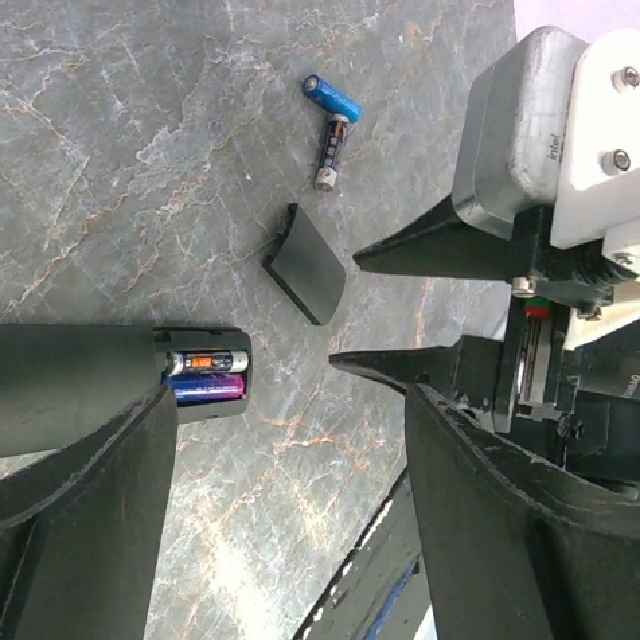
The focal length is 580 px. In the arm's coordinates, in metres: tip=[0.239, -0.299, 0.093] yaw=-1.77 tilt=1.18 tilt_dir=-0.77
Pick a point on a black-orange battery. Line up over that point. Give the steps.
Black-orange battery: at (186, 362)
Where the gripper would land: (117, 383)
Offset right in the picture ≈ 0.030 m
Offset up in the picture ≈ 0.005 m
Picture right, in the arm's axes = (cos(yaw), sin(yaw)) = (cos(-1.77), sin(-1.77)) = (-0.198, -0.980)
Picture up, in the arm's axes = (-sin(yaw), cos(yaw)) = (0.980, -0.198)
Move = offset right * picture right + offset up * picture up = 0.030 * (-0.198, -0.980) + 0.005 * (0.980, -0.198) = (-0.001, -0.030) m
Goal = tip + move = (0.239, -0.299) + (-0.001, -0.030) = (0.238, -0.329) m
Length of the move = sqrt((-0.001)^2 + (-0.030)^2) = 0.030 m
Lined up before moving (within 0.02 m)? 0.030 >= 0.02, so no
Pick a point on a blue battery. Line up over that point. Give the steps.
Blue battery: at (322, 90)
Where the gripper would land: (117, 383)
Offset right in the picture ≈ 0.120 m
Offset up in the picture ≈ 0.137 m
Picture right, in the arm's axes = (cos(yaw), sin(yaw)) = (cos(-1.77), sin(-1.77)) = (-0.198, -0.980)
Picture up, in the arm's axes = (-sin(yaw), cos(yaw)) = (0.980, -0.198)
Move = offset right * picture right + offset up * picture up = 0.120 * (-0.198, -0.980) + 0.137 * (0.980, -0.198) = (0.111, -0.145) m
Goal = tip + move = (0.239, -0.299) + (0.111, -0.145) = (0.350, -0.444) m
Length of the move = sqrt(0.111^2 + (-0.145)^2) = 0.183 m
Lined up before moving (within 0.02 m)? 0.183 >= 0.02, so no
